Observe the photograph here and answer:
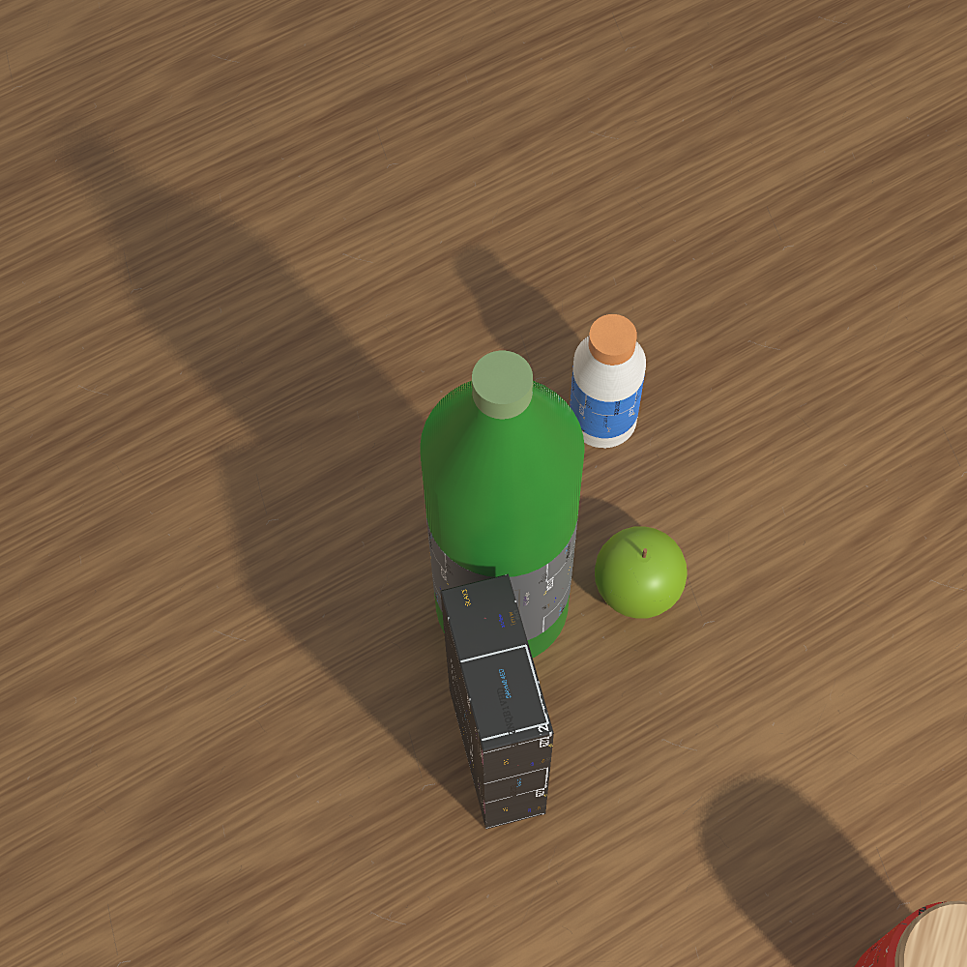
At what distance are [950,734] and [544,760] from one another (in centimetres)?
29.6

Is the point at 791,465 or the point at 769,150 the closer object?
the point at 791,465

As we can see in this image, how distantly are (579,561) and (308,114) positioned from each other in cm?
41.8

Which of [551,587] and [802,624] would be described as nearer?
[551,587]

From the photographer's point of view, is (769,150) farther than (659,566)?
Yes

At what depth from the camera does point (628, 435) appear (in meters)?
1.14

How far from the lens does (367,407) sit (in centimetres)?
115.7

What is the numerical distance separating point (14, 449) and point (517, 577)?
1.343ft

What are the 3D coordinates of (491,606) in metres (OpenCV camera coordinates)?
(0.004, 0.067, 0.902)

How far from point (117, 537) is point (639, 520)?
1.157ft

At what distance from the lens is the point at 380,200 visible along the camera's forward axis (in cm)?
123.0

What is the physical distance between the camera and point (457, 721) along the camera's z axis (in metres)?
1.06

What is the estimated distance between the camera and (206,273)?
1205mm

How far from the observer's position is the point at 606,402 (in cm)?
108.1

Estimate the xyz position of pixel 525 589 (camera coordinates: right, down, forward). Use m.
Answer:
(0.024, 0.061, 0.959)

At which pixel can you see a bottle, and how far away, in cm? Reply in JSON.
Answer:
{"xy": [608, 381], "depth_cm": 106.3}

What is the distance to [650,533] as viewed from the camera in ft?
3.48

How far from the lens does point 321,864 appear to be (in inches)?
40.32
